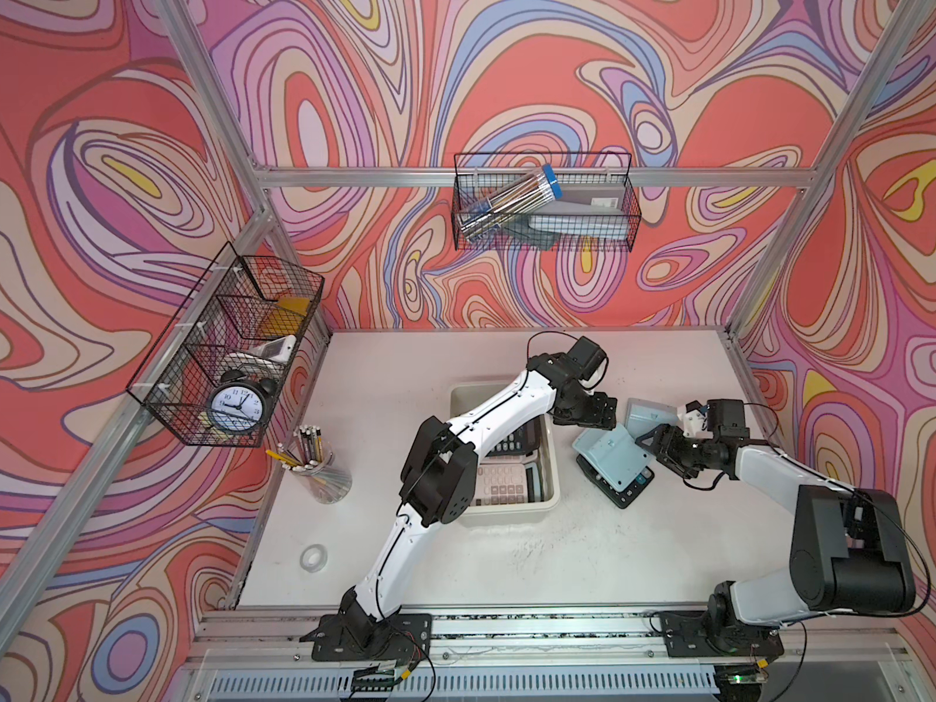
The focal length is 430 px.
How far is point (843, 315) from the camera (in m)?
0.856
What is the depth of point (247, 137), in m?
0.857
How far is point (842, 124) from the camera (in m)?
0.830
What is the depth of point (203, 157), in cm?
78.3
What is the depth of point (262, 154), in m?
0.883
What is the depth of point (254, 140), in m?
0.862
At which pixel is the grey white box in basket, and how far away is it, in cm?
(594, 210), 90.0 cm
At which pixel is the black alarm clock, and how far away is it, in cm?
(240, 402), 68.7 cm
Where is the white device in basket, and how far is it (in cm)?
(278, 348), 74.3 cm
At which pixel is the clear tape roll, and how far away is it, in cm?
(314, 557), 83.6 cm
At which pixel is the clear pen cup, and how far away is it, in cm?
(306, 452), 84.3 cm
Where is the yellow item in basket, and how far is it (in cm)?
(286, 317), 79.3 cm
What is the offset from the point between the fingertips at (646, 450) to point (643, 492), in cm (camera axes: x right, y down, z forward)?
-0.9, 9.0, -0.7
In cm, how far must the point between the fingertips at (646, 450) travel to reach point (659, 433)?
9.2
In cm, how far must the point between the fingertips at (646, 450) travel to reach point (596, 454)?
11.5
